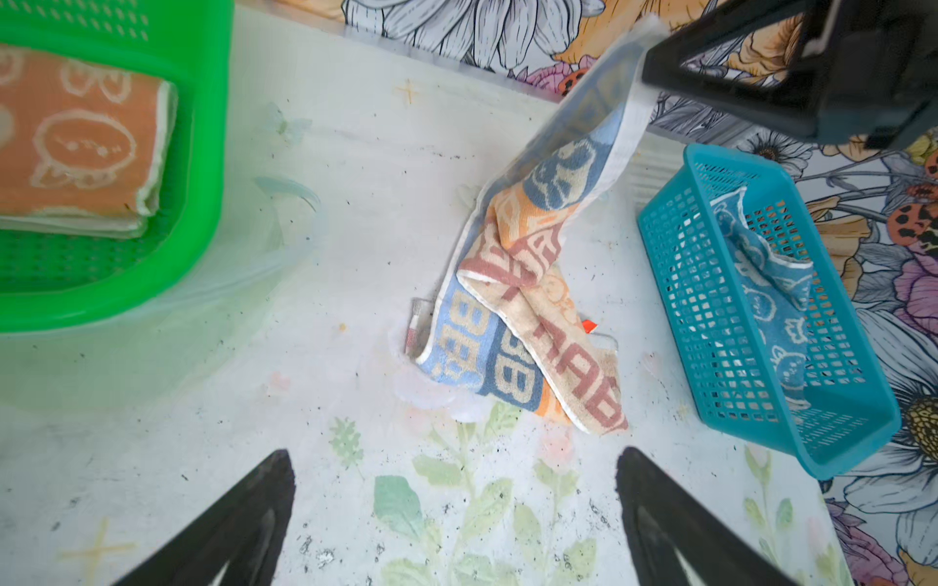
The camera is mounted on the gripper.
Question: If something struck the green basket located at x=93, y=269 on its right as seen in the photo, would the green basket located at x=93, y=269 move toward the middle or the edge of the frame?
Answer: The edge.

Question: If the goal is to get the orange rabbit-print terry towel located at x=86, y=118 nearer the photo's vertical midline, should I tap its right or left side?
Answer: Left.

